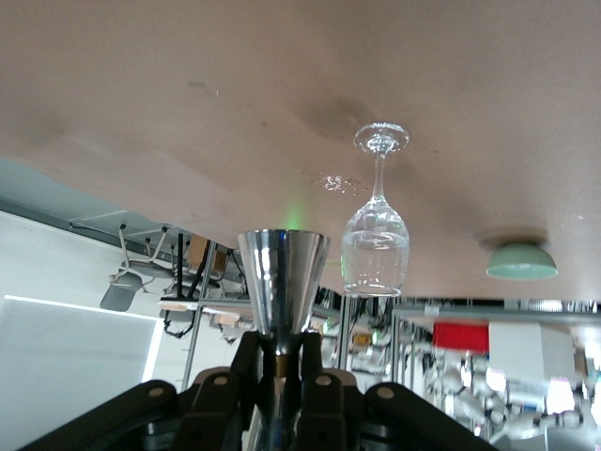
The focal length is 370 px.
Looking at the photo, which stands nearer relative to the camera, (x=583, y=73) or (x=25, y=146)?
(x=583, y=73)

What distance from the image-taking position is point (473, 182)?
21.50 inches

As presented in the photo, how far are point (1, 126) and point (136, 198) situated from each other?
26.6 centimetres

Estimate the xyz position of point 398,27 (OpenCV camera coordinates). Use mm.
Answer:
(81, -171, 307)

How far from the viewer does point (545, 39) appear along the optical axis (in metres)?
0.301

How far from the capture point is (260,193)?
67.3 centimetres

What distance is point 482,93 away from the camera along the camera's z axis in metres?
0.369

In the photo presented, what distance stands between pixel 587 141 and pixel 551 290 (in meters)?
0.931

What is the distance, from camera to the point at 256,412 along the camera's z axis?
13.6cm

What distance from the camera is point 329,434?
0.086 m

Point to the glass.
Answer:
(376, 243)

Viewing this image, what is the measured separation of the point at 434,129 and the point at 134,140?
1.377ft

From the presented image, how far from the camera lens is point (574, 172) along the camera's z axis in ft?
1.603

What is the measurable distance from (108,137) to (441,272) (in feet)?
3.055

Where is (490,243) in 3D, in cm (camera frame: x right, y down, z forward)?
(41.6, 3.2, 80.4)

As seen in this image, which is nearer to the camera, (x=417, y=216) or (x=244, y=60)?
(x=244, y=60)

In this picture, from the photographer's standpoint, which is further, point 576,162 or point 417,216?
point 417,216

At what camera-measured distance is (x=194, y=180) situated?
653 millimetres
